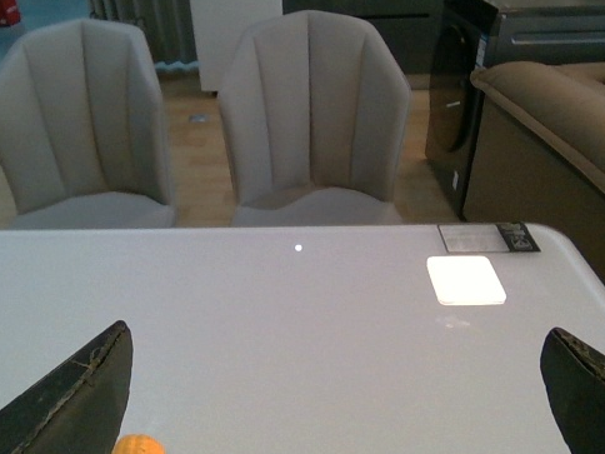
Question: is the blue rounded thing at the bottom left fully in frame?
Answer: It's orange, not blue, and it's cut off.

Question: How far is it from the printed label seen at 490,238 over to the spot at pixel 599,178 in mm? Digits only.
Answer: 540

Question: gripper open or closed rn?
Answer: The gripper is open, with its two fingers wide apart.

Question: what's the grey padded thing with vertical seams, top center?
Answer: It's an upholstered chair.

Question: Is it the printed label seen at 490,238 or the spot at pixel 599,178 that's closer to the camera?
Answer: printed label seen at 490,238

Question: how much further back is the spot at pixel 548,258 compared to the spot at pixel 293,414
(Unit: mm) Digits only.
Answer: 228

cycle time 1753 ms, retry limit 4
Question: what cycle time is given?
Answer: The cycle time is 1753 ms.

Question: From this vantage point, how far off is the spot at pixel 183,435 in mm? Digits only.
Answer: 467

